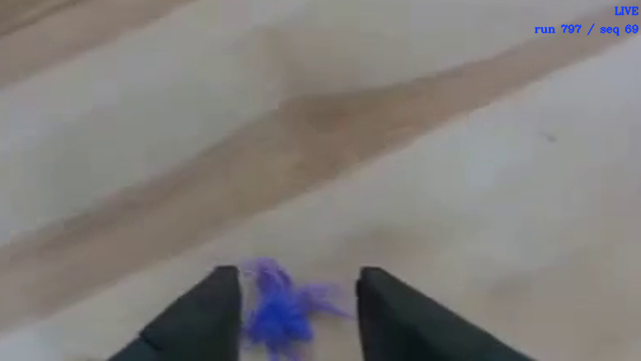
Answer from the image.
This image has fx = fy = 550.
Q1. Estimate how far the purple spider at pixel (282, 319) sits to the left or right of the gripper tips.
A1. left: 3 millimetres

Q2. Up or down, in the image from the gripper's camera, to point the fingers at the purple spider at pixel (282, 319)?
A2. down

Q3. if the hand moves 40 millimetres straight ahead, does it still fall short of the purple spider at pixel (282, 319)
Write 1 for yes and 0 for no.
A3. 0

